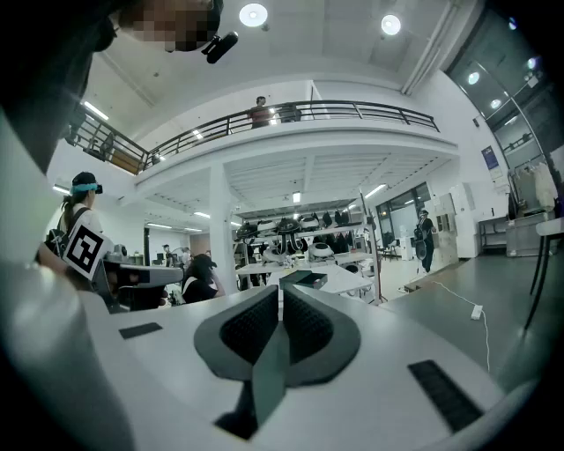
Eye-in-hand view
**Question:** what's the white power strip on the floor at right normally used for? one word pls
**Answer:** power

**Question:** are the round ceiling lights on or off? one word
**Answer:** on

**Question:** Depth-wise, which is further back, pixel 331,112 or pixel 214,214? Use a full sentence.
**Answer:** Between pixel 331,112 and pixel 214,214, the one lying at greater depth is pixel 331,112.

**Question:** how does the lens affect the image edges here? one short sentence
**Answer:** It's a wide fisheye view, so straight lines bend and the corners go dark.

